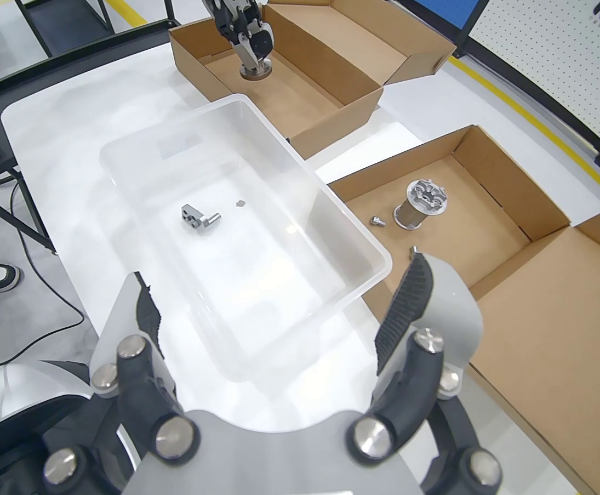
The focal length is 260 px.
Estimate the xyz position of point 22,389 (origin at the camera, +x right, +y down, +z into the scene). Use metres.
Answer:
(-0.555, 0.286, 0.461)

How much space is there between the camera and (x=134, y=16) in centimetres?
164.9

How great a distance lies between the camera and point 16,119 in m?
0.39

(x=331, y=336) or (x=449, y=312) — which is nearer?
(x=449, y=312)

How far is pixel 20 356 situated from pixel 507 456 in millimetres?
1274

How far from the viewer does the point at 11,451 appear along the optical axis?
0.46m

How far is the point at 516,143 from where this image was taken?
1563mm

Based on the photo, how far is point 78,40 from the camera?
1401 millimetres

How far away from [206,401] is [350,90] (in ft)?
1.75

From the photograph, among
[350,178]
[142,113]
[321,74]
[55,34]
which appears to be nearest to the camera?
[350,178]

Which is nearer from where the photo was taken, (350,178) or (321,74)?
(350,178)

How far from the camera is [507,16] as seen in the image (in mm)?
1277

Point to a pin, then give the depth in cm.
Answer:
(199, 217), 34.3 cm

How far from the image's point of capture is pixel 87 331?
2.753 ft

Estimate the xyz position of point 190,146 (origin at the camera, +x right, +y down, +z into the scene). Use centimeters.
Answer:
(-15.5, -13.8, 35.9)

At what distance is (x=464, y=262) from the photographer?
0.40m

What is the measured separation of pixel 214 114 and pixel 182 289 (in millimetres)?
231

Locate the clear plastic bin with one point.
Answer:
(350, 284)

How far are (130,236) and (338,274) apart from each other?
285mm
